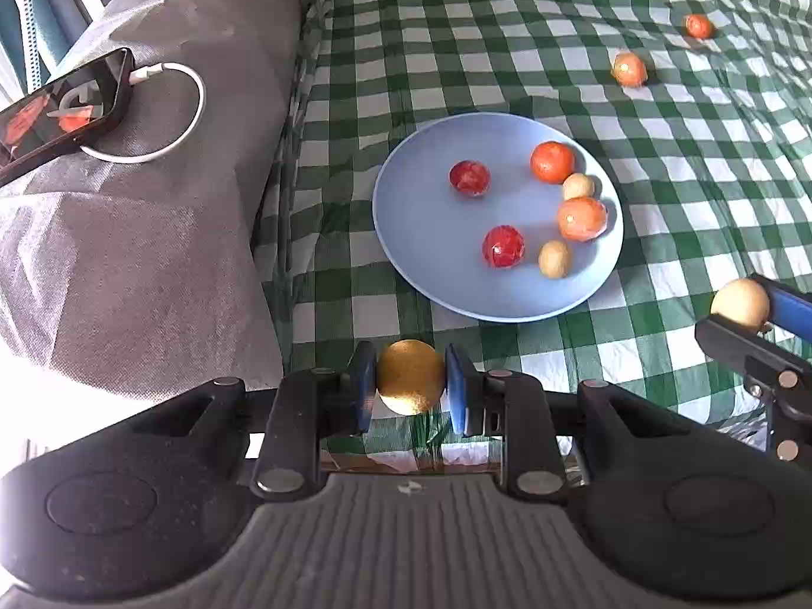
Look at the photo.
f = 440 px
1. would the light blue plate at pixel [430, 231] be more than 8cm across
Answer yes or no.
yes
2. The golden-brown round fruit at pixel [411, 370] and the tan round fruit at pixel [555, 253]: which is further from the camera? Answer in a sentence.
The tan round fruit is more distant.
3. What distance is there between the smaller orange fruit at pixel [627, 65] and the light blue plate at pixel [430, 231]? Answer in a sentence.
That's roughly 30.3cm.
4. Let me know the depth of the smaller orange fruit at pixel [627, 65]. Answer in a sentence.
I'd say 41.7cm.
5. From where this photo was taken, how far away is the light blue plate at pixel [430, 231]? Answer in a sentence.
It's roughly 33.9cm from the lens.
